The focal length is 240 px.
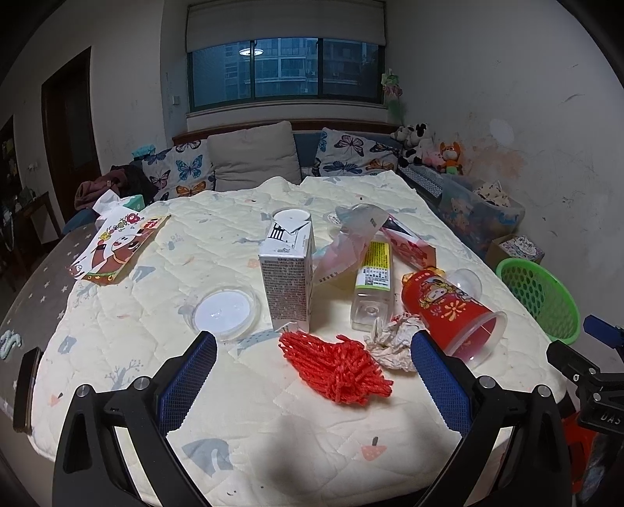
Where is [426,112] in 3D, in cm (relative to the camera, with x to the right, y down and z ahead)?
(91.1, -120.7, 144.4)

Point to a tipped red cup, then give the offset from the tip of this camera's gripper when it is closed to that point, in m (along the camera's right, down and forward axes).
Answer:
(449,312), offset (0.130, 0.009, 0.064)

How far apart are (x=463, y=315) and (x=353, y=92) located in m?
2.66

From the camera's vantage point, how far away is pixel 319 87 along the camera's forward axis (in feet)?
6.47

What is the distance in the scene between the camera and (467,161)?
1175mm

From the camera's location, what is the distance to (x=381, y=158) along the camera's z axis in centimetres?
153.5

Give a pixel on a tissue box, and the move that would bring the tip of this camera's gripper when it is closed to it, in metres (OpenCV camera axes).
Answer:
(129, 202), offset (-0.506, -0.211, 0.386)

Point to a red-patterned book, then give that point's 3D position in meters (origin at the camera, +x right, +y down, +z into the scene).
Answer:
[117,246], at (-0.423, -0.042, 0.400)

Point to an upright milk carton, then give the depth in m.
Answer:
(289, 276), 0.208 m

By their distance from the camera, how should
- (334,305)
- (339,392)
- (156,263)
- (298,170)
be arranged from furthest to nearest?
1. (298,170)
2. (156,263)
3. (334,305)
4. (339,392)

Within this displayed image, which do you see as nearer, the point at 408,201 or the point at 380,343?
the point at 380,343

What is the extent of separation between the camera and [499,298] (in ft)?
0.94

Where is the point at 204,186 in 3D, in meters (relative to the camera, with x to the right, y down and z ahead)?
(-0.725, -0.547, 1.482)

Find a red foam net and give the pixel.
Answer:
(337, 365)

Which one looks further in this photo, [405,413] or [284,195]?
[284,195]

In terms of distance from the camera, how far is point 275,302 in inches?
9.10

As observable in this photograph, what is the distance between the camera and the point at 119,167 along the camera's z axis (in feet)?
4.29

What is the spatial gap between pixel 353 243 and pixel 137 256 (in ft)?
1.36

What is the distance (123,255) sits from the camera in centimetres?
38.2

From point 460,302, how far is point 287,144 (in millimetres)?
1557

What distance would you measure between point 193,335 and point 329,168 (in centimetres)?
151.4

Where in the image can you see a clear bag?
(346, 238)

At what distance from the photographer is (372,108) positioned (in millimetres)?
2016
